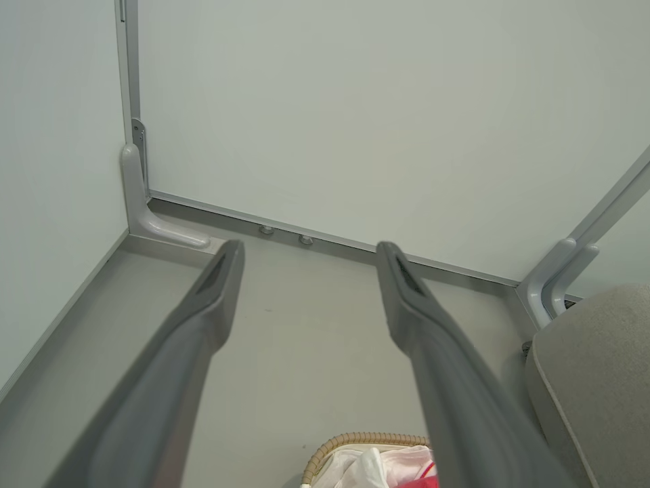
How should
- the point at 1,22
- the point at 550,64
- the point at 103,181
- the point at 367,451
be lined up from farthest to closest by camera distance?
the point at 550,64 → the point at 103,181 → the point at 367,451 → the point at 1,22

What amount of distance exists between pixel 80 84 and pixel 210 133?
0.25 m

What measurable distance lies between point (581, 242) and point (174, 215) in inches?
34.69

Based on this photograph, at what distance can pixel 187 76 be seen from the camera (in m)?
0.52

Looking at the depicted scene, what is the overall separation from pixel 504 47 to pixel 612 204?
0.42 metres

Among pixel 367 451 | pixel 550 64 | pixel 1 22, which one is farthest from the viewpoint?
pixel 550 64

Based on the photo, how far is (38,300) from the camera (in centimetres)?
37.9

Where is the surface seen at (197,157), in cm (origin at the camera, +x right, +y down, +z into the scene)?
(-24.4, -16.6, 61.8)

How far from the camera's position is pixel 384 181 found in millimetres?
661

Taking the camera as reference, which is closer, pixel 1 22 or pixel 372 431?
pixel 1 22

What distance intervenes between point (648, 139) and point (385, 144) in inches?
18.61

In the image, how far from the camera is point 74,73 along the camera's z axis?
329 mm

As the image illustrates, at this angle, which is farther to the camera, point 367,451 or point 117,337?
point 117,337

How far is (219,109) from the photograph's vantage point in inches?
21.90

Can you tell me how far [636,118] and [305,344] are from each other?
0.69m

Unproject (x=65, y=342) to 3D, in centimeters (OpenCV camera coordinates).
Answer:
(-35.8, 13.7, 43.0)

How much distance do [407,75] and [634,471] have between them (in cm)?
61.2

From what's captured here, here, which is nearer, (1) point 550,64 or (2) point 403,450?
(2) point 403,450

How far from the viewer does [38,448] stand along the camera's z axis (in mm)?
340

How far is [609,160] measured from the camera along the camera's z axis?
62.8 centimetres

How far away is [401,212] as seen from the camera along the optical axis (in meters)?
0.71

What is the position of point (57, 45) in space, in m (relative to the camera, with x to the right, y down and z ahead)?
(-0.263, -0.197, 0.293)

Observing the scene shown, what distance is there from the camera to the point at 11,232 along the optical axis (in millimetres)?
306
